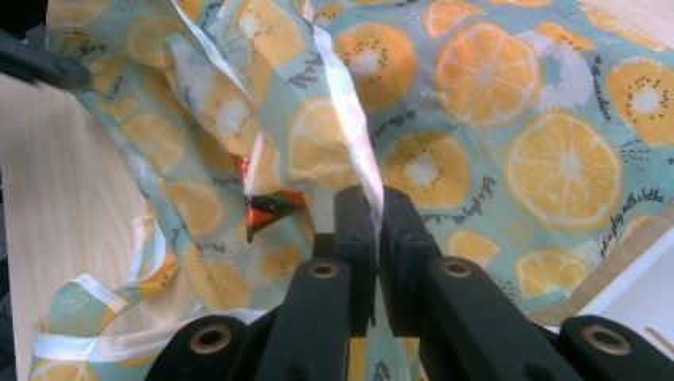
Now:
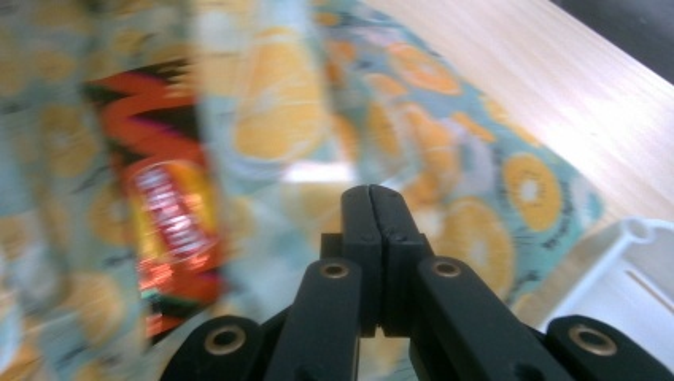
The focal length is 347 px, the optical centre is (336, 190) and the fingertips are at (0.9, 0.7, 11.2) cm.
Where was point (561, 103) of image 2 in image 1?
out of view
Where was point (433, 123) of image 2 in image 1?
[512, 37]
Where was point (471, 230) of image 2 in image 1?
[562, 144]
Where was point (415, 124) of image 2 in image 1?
[491, 42]
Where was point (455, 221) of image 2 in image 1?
[540, 135]
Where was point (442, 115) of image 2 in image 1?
[524, 28]
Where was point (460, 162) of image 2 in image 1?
[546, 75]
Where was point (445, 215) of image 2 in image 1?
[527, 129]
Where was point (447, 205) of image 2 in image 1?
[529, 119]
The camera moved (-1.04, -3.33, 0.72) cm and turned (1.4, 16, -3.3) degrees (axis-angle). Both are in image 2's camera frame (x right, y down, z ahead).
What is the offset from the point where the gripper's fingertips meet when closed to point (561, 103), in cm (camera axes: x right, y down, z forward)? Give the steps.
Match in image 1: out of view, so can't triangulate
Depth by eye: about 28.0 cm
Right of the camera: about 18.4 cm
Down from the camera: about -7.1 cm
From the fingertips = (right, down, depth) - fingertips = (18.4, -7.1, 28.0) - (0.9, 0.7, 11.2) = (17.5, -7.8, 16.8) cm
Is that point where the fingertips would close? no
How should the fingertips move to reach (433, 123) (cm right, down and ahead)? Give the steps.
Match in image 1: (512, 37)
Lens distortion: small
Without the rotation = (512, 37) rotated by (-1.4, -16, 3.3) degrees = (409, 68)
Parallax in y = 68 - 123 = -55 px
Pixels from centre = 68 - 190 = -122 px
Depth = (focal length * move down - pixels from centre * move ahead) / parallax = (347 * (-3.33) - (-122) * 0.72) / (-55) = (-1155.51 - (-87.84)) / (-55) = -1067.67 / (-55) = 19.4 cm
Right of the camera = (x - centre x) * depth / focal length = (433 - 336) * 19.4 / 347 = 5.4 cm
Down from the camera = (y - centre y) * depth / focal length = (123 - 190) * 19.4 / 347 = -3.7 cm
From the fingertips = (right, down, depth) - fingertips = (5.4, -3.7, 19.4) - (0.9, 0.7, 11.2) = (4.5, -4.4, 8.2) cm
Is that point where the fingertips would close? no
